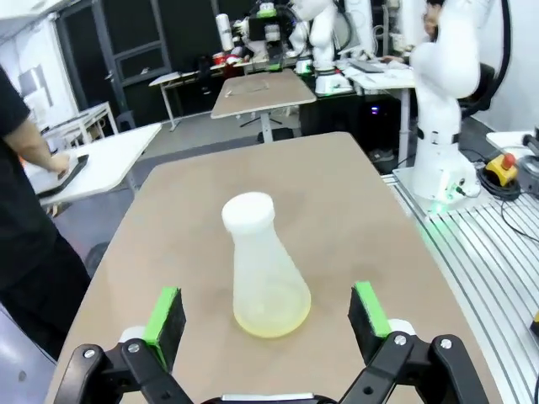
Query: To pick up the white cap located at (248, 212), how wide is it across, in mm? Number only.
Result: 51
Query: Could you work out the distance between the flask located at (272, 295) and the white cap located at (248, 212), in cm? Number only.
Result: 10.2
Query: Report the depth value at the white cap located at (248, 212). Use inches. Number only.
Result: 11.7
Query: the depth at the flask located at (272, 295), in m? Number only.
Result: 0.332
